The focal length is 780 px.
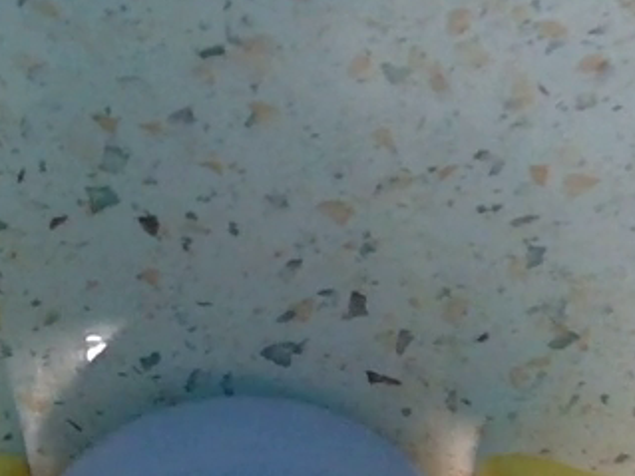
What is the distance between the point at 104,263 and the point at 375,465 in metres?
0.035

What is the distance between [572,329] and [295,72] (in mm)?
43

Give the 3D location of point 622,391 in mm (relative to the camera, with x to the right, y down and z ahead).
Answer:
(35, 18, 95)

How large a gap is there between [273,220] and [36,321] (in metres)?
0.028

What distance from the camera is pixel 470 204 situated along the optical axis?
0.273 feet

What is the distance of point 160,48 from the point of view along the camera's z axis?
0.239 feet

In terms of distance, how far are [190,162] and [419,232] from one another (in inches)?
0.99

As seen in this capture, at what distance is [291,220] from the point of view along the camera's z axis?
0.082 m

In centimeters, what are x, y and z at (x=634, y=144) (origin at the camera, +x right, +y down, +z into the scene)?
(3.2, -1.0, 8.3)

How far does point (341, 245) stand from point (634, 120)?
0.106 feet

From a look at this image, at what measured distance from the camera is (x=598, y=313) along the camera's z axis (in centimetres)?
9.1

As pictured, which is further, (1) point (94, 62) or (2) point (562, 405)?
(2) point (562, 405)

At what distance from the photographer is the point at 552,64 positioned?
7.8cm

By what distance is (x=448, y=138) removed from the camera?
0.263 ft

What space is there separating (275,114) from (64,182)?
22mm

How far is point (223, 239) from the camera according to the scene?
8.2 cm

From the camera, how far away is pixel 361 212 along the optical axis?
3.23 inches

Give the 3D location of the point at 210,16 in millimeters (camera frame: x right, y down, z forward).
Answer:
(-10, -21, 72)

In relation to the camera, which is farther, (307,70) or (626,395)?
(626,395)

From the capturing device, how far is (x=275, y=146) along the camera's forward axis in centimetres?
7.8
